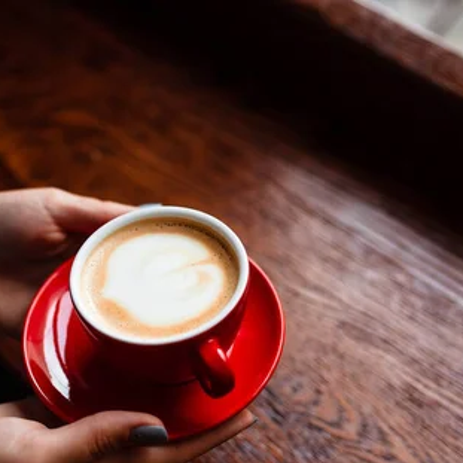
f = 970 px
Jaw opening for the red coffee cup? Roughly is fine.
From the image, the width of the red coffee cup is estimated at 9 centimetres.

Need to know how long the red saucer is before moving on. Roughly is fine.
Measured end to end, the red saucer is approximately 14 centimetres.

